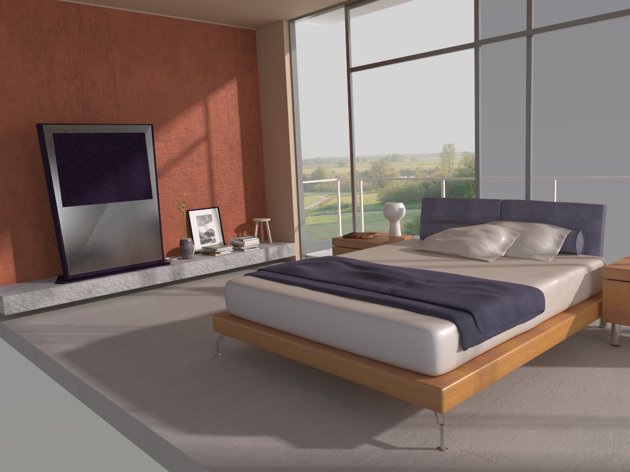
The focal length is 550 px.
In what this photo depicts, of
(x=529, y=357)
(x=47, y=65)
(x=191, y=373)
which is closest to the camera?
(x=529, y=357)

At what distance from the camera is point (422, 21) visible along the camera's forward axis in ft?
77.1

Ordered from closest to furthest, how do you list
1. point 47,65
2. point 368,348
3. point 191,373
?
point 368,348
point 191,373
point 47,65

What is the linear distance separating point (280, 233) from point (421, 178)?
2.08 m

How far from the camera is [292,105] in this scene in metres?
7.17

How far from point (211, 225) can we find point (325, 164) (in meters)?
17.4

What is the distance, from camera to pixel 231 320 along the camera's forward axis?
3794 mm

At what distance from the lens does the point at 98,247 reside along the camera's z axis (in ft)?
18.6

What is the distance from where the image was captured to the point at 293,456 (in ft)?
8.51

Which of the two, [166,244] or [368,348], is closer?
[368,348]

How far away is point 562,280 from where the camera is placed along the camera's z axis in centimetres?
352

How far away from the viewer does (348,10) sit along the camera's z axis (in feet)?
20.8

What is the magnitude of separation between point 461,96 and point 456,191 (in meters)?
4.19

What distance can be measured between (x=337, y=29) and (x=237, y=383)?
72.7 ft

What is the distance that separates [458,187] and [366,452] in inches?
909

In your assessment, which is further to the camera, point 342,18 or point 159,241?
point 342,18

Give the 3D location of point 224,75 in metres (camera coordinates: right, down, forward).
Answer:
(-1.18, -2.09, 7.10)

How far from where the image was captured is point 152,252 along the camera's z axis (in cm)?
607

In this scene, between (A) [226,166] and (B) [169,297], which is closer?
(B) [169,297]

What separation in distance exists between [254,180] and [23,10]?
3.30 meters

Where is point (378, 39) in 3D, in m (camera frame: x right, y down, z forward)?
(2.71, -8.46, 23.48)

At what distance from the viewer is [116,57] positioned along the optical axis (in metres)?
6.13

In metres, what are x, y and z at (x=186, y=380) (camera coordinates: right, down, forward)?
(-0.84, 0.94, 3.56)
